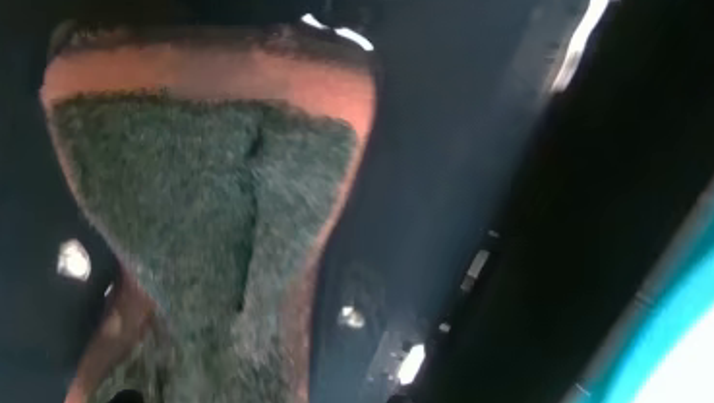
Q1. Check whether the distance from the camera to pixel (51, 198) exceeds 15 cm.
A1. No.

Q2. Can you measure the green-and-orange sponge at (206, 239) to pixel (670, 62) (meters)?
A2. 0.081 m.

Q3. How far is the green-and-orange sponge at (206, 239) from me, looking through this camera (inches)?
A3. 4.1 in.

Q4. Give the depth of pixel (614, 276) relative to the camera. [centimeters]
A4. 10.9 cm.

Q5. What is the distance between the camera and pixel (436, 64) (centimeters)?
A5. 12.0 cm.

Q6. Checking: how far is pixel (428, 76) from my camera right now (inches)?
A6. 4.8 in.

